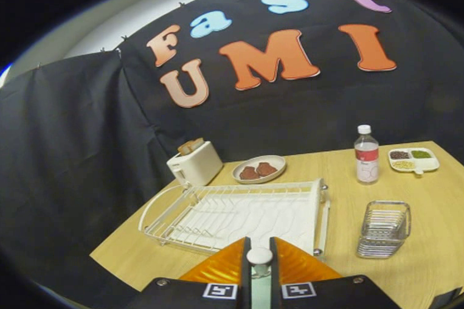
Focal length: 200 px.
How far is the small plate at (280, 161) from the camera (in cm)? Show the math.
Physical size ≈ 20.0 cm
Opposite edges: (233, 176), (286, 164)
Size in pixels = √((286 - 233)² + (176 - 164)²) = 54 px
Distance from the camera = focal length · physical size / size in pixels = 200 · 20.0 / 54 = 74.1 cm
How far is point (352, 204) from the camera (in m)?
0.430
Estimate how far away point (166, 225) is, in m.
0.563
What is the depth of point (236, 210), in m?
0.531
